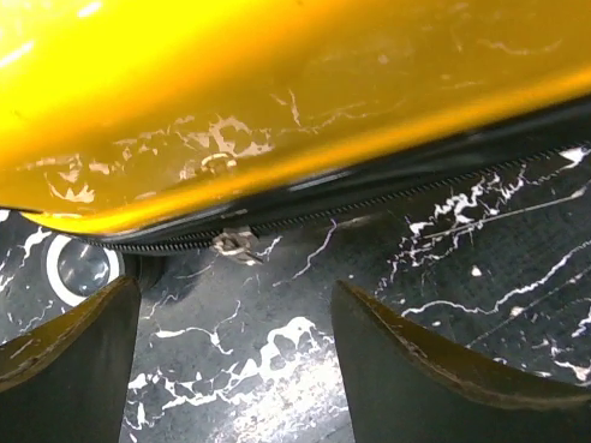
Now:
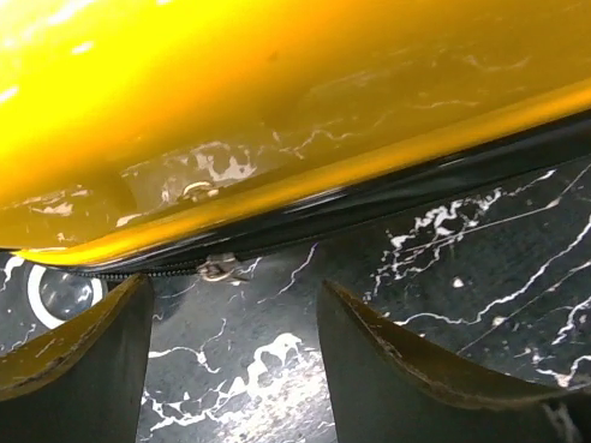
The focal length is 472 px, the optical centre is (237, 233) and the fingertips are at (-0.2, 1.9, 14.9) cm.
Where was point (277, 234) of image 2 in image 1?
[293, 209]
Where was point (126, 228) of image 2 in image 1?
[143, 197]
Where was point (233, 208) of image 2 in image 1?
[250, 180]
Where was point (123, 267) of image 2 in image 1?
[140, 237]
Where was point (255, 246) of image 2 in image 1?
[271, 220]
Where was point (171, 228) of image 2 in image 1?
[188, 199]
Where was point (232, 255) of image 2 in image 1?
[248, 228]
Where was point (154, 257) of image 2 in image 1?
[171, 228]
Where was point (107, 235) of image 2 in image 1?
[124, 204]
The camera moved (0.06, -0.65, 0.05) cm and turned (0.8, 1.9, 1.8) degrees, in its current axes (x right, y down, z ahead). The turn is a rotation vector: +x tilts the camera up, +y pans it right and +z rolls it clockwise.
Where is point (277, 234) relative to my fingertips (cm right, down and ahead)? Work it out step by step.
Match in image 1: (293, 209)
Lens distortion: small
With the camera's turn undone = (293, 209) rotated by (-0.8, -1.9, -1.8) degrees = (276, 214)
Shift in y = 214 − 234 = -20 px
Pixels from centre = 214 − 233 = -19 px
Depth = (focal length × move down − pixels from centre × move ahead) / shift = (472 × (-0.65) − (-19) × 0.05) / (-20) = (-306.8 − (-0.95)) / (-20) = -305.85 / (-20) = 15.3 cm
Right of the camera = (x − centre x) × depth / focal length = (277 − 237) × 15.3 / 472 = 1.3 cm
Down from the camera = (y − centre y) × depth / focal length = (234 − 233) × 15.3 / 472 = 0.0 cm
Offset = (right, down, depth) − fingertips = (1.3, 0.0, 15.3) − (-0.2, 1.9, 14.9) = (1.5, -1.9, 0.4) cm
Between the fingers? no
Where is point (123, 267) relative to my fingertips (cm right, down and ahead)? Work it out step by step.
Match in image 1: (140, 237)
Lens distortion: small
With the camera's turn undone = (140, 237) rotated by (-0.8, -1.9, -1.8) degrees = (124, 247)
Shift in y = 247 − 267 = -20 px
Pixels from centre = 247 − 233 = 14 px
Depth = (focal length × move down − pixels from centre × move ahead) / shift = (472 × (-0.65) − 14 × 0.05) / (-20) = (-306.8 − 0.7) / (-20) = -307.5 / (-20) = 15.4 cm
Right of the camera = (x − centre x) × depth / focal length = (123 − 237) × 15.4 / 472 = -3.7 cm
Down from the camera = (y − centre y) × depth / focal length = (267 − 233) × 15.4 / 472 = 1.1 cm
Offset = (right, down, depth) − fingertips = (-3.7, 1.1, 15.4) − (-0.2, 1.9, 14.9) = (-3.5, -0.8, 0.5) cm
Between the fingers? maybe
